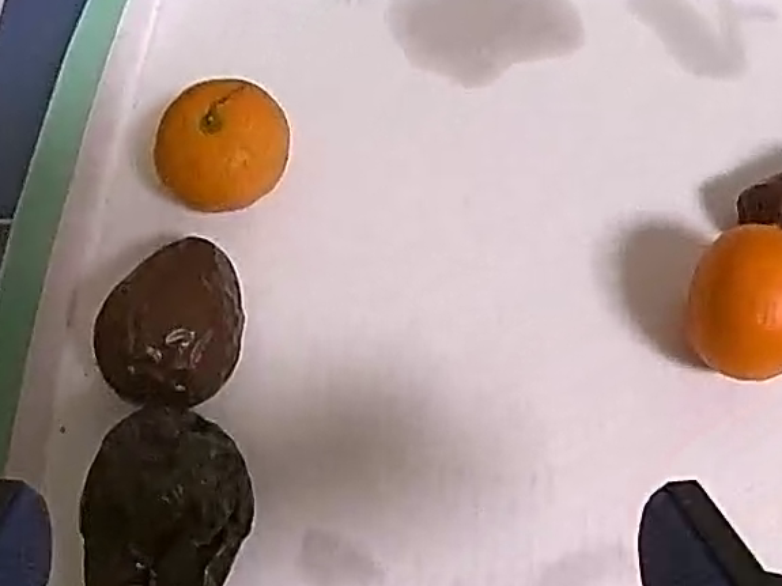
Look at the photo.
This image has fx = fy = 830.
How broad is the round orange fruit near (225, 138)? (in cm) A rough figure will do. 3
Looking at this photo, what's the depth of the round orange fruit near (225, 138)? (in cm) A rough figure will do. 20
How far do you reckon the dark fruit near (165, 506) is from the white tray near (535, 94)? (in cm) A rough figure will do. 15
